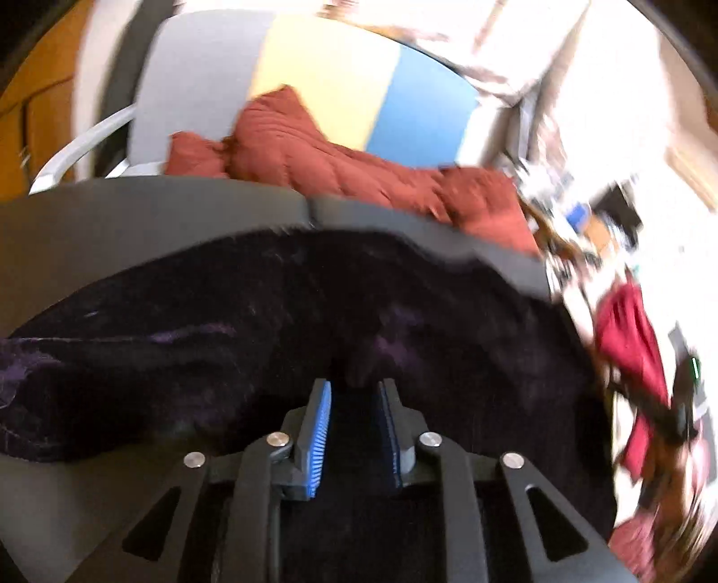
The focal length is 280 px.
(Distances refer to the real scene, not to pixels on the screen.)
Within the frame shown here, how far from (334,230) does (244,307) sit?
13.6cm

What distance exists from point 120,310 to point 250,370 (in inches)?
4.09

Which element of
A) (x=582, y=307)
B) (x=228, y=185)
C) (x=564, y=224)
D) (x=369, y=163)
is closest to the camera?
(x=228, y=185)

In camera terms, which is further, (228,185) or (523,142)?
(523,142)

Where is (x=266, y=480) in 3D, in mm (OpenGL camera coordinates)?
(-22, -42, -58)

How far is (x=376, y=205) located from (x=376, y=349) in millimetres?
271

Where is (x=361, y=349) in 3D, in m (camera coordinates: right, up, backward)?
(0.005, -0.026, -0.198)

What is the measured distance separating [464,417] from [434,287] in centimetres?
14.5

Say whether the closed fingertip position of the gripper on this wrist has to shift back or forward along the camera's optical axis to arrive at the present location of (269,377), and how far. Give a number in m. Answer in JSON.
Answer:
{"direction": "forward", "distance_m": 0.032}

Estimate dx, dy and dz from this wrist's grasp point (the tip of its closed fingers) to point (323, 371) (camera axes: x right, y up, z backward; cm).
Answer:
(-2.0, -0.5, -5.0)

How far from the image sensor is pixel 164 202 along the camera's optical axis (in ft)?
0.80

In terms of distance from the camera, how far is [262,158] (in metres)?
0.45

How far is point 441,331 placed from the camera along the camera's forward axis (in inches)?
9.72

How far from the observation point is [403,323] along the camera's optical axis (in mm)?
234

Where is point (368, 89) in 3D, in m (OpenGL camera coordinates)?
(0.045, 0.680, -0.636)

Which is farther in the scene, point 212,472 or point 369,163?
point 369,163

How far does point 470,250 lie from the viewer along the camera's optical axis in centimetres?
43.0

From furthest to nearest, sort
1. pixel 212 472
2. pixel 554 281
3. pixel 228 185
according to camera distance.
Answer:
pixel 554 281 → pixel 228 185 → pixel 212 472

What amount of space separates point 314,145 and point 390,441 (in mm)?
632

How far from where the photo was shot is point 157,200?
0.791 ft

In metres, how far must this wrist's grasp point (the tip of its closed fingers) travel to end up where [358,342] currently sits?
0.07

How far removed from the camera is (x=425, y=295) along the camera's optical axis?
0.891ft

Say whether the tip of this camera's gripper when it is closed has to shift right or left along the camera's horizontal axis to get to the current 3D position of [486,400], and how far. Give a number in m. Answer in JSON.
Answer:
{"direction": "right", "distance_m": 0.115}

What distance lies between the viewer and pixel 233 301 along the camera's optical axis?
18.0cm

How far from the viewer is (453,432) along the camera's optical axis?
18.3 centimetres

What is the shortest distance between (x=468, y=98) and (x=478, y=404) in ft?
3.46

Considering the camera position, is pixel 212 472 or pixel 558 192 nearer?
pixel 212 472
